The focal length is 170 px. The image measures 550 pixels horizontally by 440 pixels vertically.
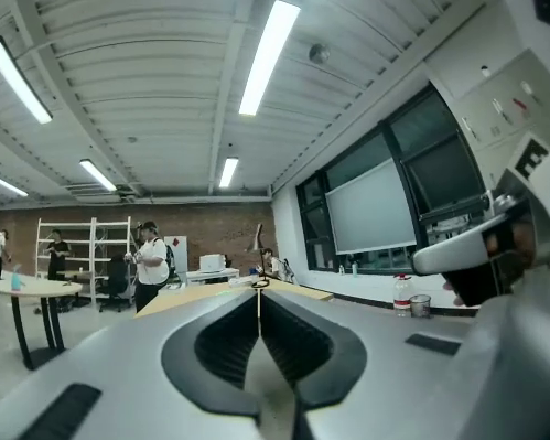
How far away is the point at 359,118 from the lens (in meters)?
2.103

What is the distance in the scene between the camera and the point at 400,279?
5.577ft

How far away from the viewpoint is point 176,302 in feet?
3.006

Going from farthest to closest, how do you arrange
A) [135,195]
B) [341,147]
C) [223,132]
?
[135,195] > [341,147] > [223,132]

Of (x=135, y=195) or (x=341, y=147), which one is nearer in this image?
(x=341, y=147)

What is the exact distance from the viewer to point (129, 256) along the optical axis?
169.7 cm

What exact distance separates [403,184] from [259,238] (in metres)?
2.094

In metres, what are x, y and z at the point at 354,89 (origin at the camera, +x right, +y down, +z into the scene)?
(1.138, -1.759, 1.828)

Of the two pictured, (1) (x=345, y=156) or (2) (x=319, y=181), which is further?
(2) (x=319, y=181)

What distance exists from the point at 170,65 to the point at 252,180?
338.0cm

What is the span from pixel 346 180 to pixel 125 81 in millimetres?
3796

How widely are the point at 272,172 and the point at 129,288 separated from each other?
4.359 m

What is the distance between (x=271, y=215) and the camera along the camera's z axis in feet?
17.452

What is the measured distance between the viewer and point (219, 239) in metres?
4.522

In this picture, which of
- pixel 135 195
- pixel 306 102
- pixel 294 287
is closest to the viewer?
pixel 294 287

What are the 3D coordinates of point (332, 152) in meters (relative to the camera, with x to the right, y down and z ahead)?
(1.122, -1.278, 3.011)

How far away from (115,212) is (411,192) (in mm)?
6422

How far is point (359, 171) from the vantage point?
2.848 meters

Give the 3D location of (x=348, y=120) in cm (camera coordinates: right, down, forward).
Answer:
(117.1, -150.6, 224.3)

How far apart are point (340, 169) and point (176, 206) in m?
4.241

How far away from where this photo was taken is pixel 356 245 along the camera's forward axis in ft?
9.740

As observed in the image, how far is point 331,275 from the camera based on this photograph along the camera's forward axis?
3234mm

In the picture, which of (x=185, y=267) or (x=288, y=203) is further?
(x=288, y=203)
